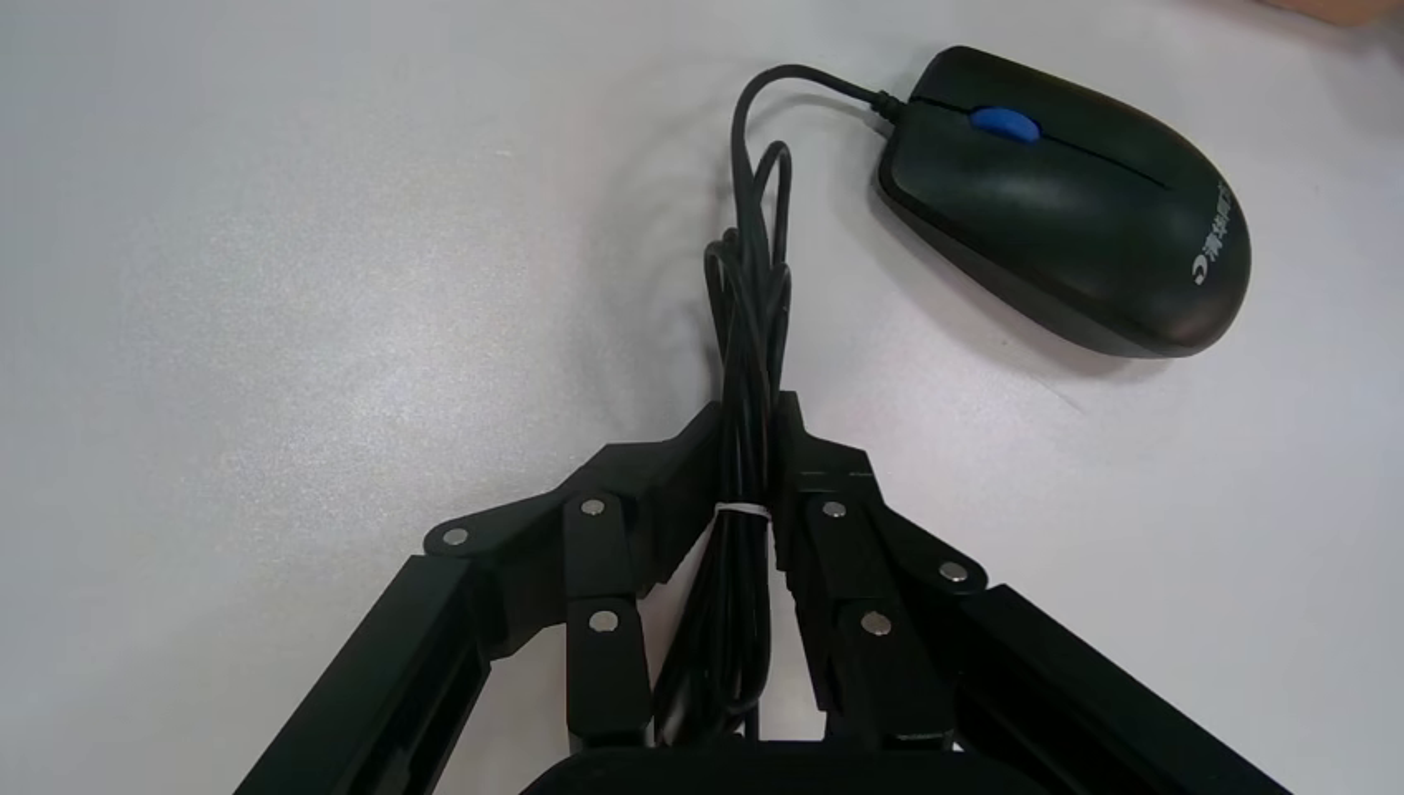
Looking at this photo, what's the depth of the mouse seen at (1060,194) in cm? -> about 18.8 centimeters
Figure out the length of the mouse seen at (1060,194). (Unit: cm) -> about 10.4 centimeters
Does the mouse seen at (1060,194) measure wider than 2.8 centimeters across? -> yes
